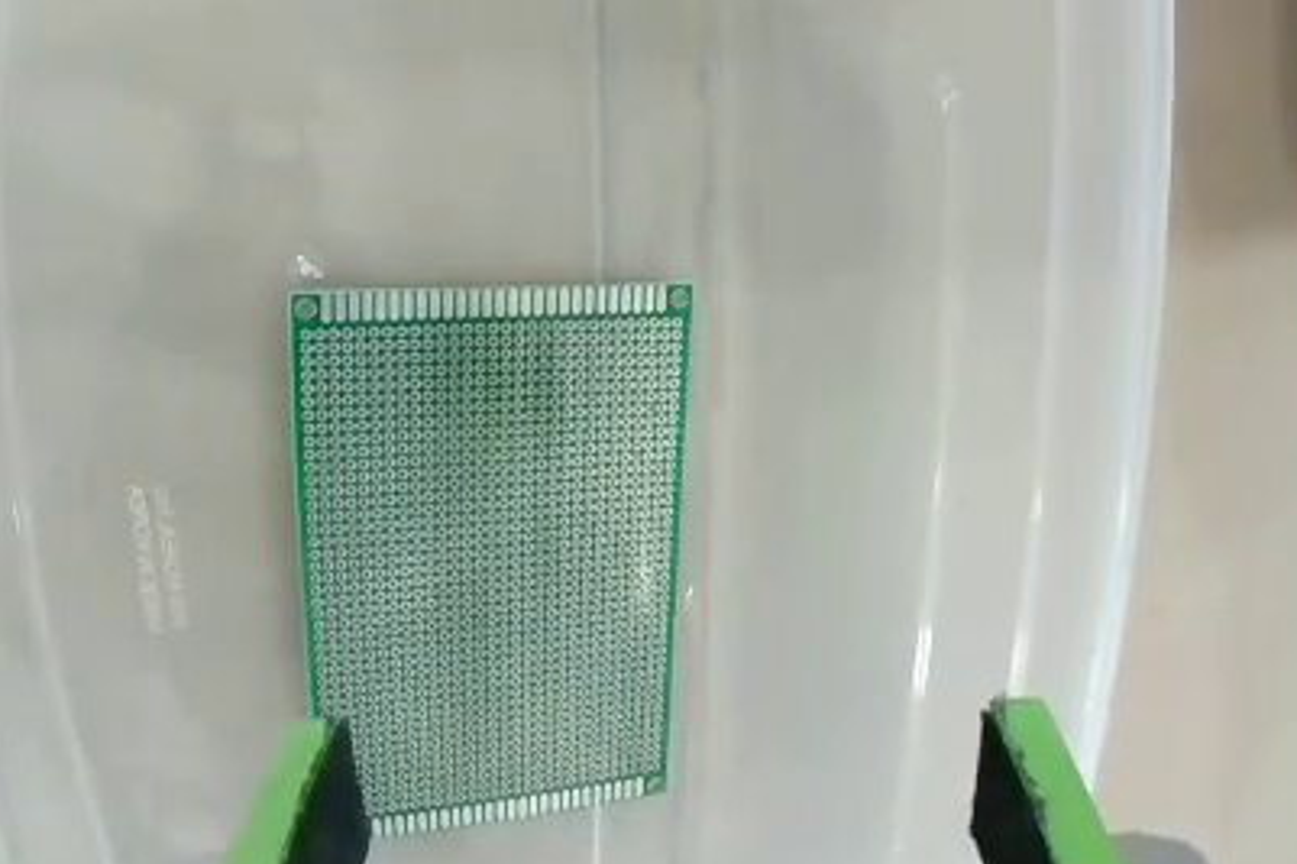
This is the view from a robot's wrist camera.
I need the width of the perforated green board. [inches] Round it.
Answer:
A grasp on the perforated green board requires a jaw opening of about 3 in.
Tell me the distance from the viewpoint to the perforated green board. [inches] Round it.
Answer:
The distance from the camera to the perforated green board comes out to 9 in.
